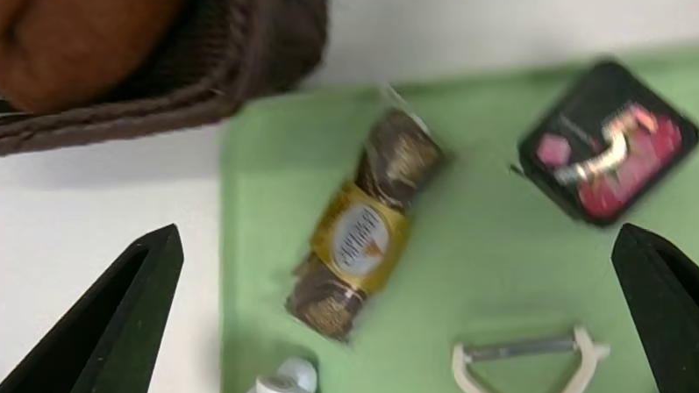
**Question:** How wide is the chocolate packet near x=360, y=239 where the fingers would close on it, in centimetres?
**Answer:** 4.4cm.

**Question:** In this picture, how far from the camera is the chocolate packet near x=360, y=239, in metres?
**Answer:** 0.270m.

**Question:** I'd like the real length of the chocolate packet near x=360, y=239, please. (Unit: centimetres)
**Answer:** 11.4cm.

